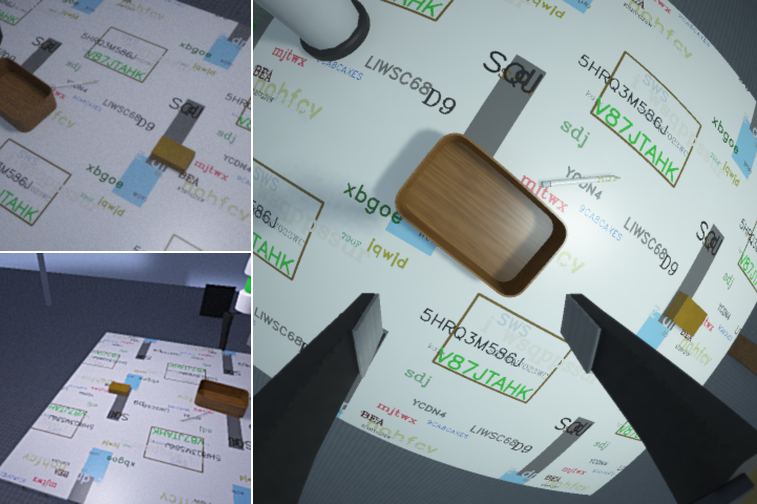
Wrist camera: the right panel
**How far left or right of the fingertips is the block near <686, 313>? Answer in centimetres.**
Approximately 33.1 cm to the right.

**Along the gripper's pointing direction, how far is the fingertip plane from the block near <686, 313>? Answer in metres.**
0.175 m or so.

